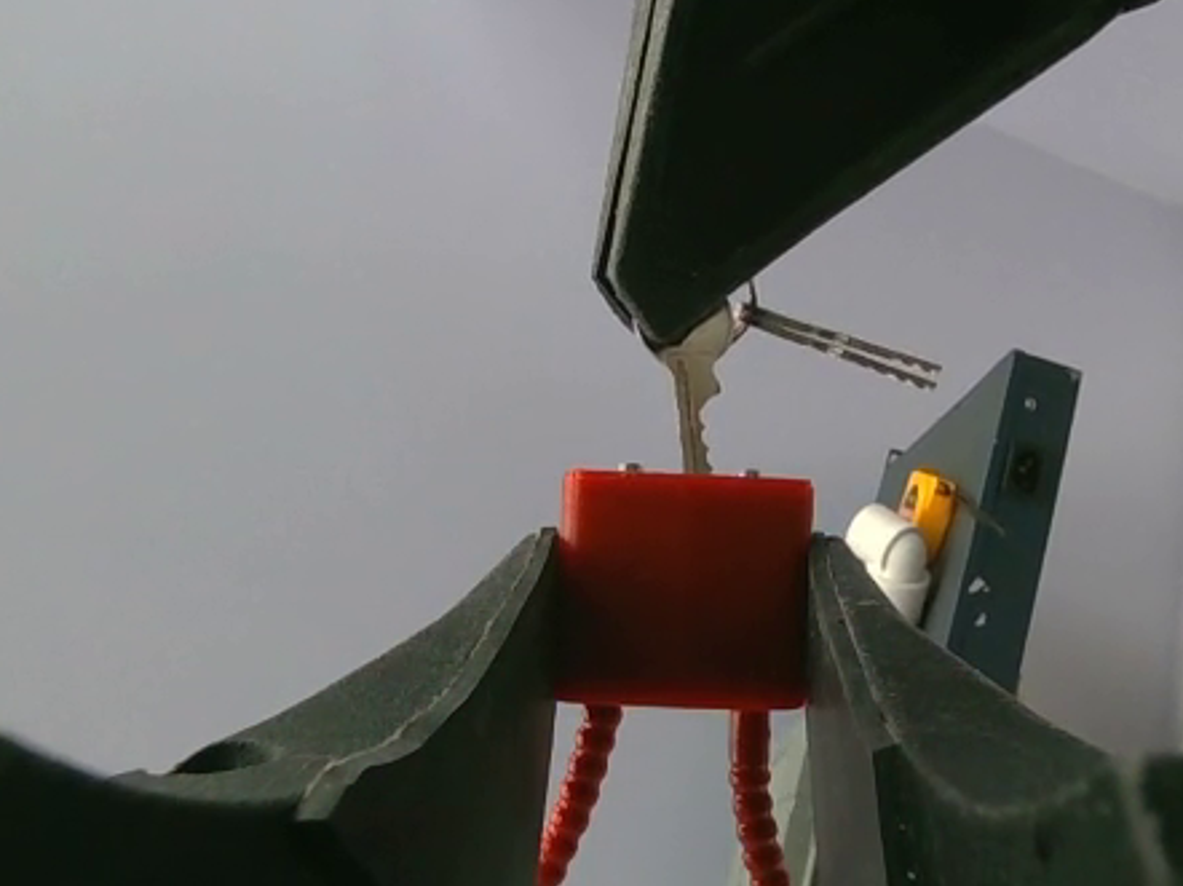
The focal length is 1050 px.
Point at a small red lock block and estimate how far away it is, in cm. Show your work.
Location: (681, 566)
Edge pixels: (678, 705), (688, 475)
Apparent span = √((688 − 678)² + (705 − 475)²) = 230 px
Real span ≈ 3.0 cm
Depth = focal length × real span ÷ apparent span = 1050 × 3.0 ÷ 230 = 13.7 cm
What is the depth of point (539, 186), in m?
0.903
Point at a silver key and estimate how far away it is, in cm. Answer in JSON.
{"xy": [691, 360], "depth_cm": 15.3}
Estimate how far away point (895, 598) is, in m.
0.589
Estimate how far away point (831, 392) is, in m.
0.910
